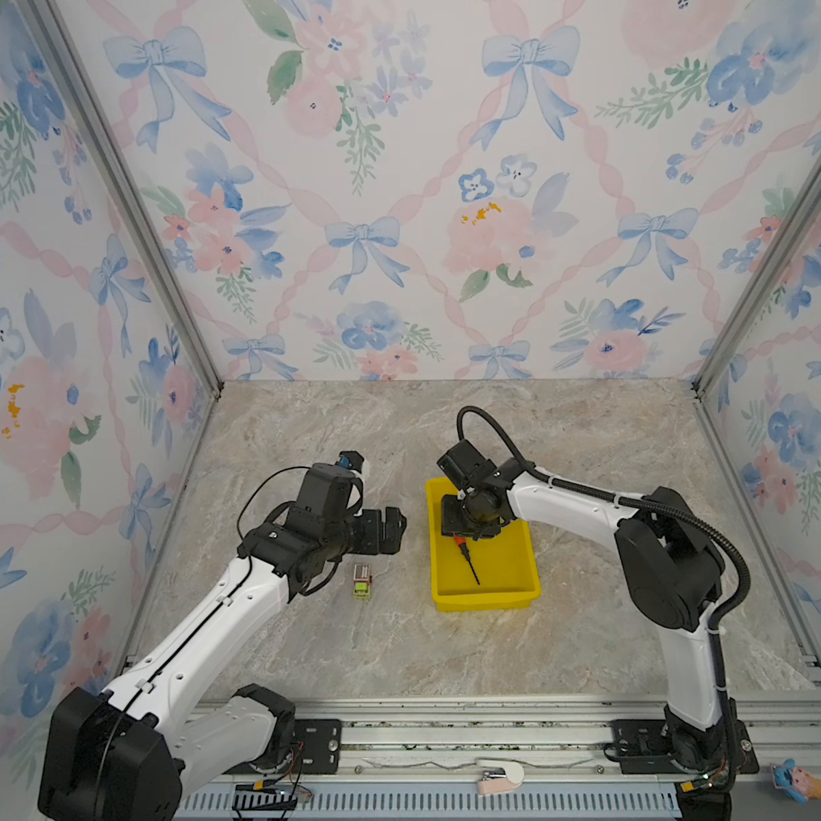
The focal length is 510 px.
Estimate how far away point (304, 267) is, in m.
1.026
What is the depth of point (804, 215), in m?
0.899
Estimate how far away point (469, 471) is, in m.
0.769
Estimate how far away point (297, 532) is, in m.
0.621
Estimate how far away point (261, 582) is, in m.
0.530
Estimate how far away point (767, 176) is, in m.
0.881
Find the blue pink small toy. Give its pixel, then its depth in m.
(787, 776), 0.704 m
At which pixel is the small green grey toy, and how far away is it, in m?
(362, 576), 0.889 m
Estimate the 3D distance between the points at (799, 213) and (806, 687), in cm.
79.9
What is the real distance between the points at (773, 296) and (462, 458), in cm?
74.4
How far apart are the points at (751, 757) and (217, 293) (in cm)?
123.4
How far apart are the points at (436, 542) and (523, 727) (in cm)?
31.2
